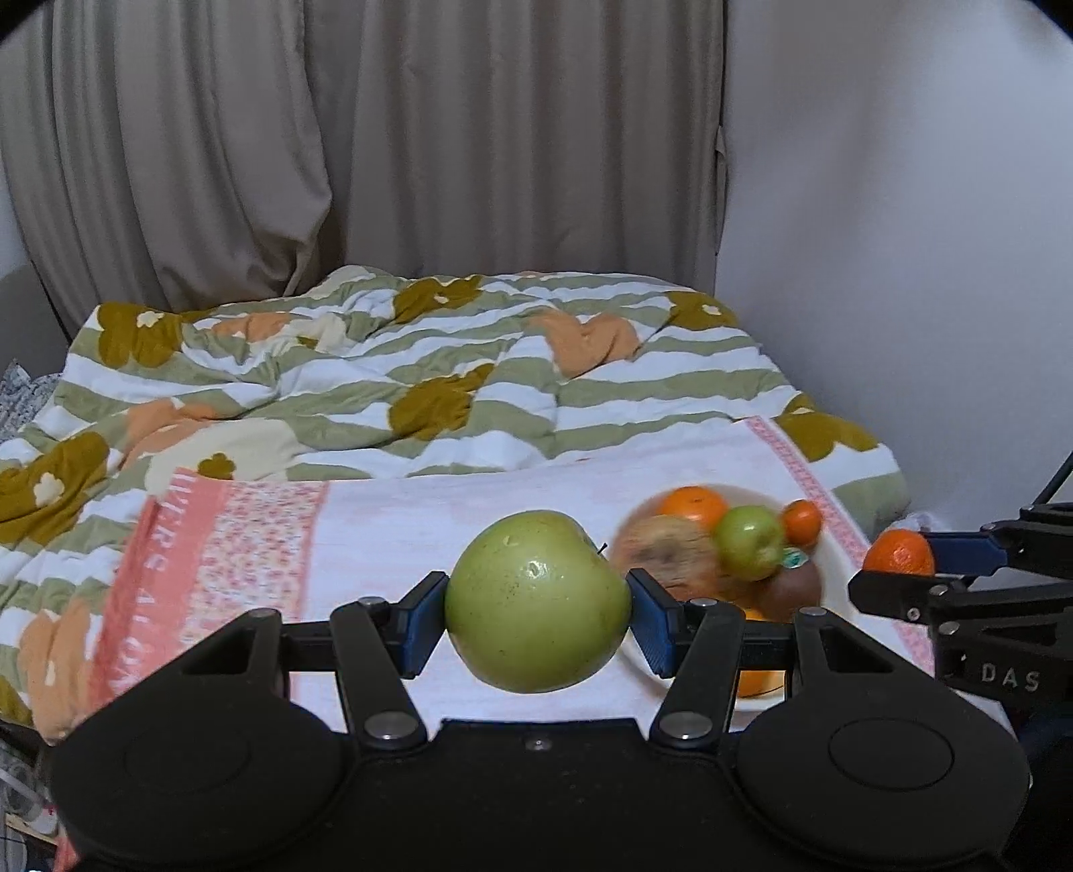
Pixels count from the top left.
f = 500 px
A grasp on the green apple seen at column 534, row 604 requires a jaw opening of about 4.8 centimeters.
